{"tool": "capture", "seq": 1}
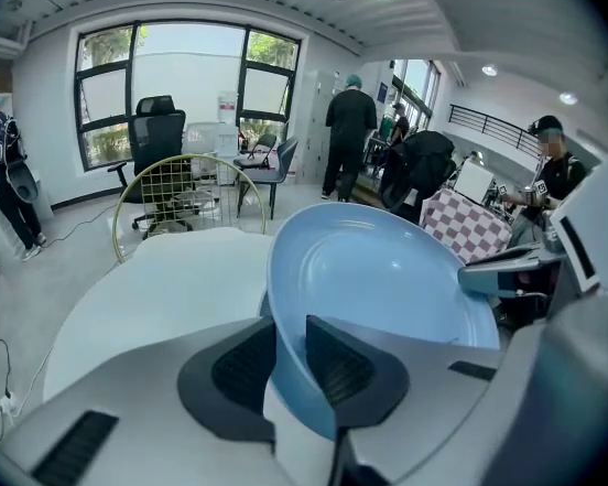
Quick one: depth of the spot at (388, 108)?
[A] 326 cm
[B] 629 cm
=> A
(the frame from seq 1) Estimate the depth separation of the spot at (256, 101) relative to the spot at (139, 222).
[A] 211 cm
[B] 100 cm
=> B
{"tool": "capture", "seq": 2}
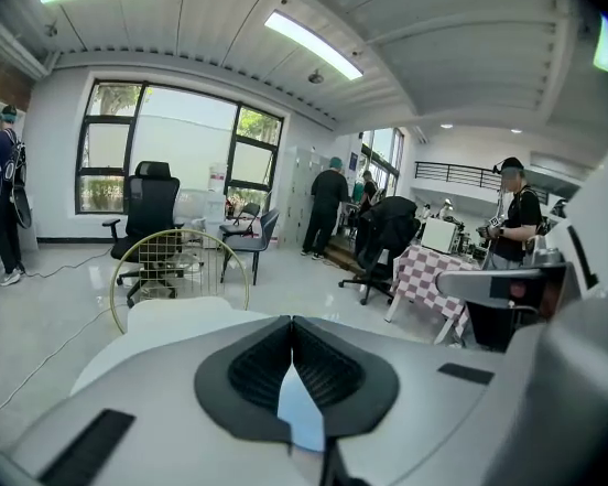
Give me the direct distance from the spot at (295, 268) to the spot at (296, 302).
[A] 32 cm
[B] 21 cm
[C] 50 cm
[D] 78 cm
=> D
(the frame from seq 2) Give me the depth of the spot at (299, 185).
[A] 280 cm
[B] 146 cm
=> A
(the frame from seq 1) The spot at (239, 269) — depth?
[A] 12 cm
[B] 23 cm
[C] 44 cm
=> C
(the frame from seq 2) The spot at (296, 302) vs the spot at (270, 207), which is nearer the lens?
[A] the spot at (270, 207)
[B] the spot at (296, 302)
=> B
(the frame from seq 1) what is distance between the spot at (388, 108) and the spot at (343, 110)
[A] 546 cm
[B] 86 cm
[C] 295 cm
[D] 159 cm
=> C
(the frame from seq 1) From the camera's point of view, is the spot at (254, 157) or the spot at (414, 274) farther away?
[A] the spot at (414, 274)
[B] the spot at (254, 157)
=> B
